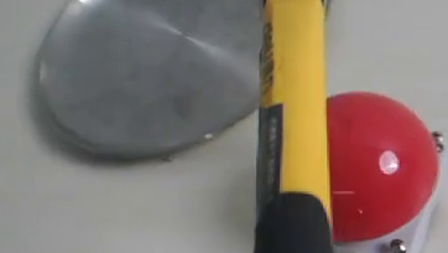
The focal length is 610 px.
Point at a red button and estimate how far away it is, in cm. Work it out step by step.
Location: (383, 149)
Endpoints: (381, 95), (388, 233)
Size in the image = √((388 - 381)² + (233 - 95)²) = 138 px
Actual size ≈ 7.6 cm
Distance from the camera = focal length × actual size / size in the image = 610 × 7.6 / 138 = 33.6 cm
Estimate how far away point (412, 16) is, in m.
0.46
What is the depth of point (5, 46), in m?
0.58
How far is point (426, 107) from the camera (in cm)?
40.9
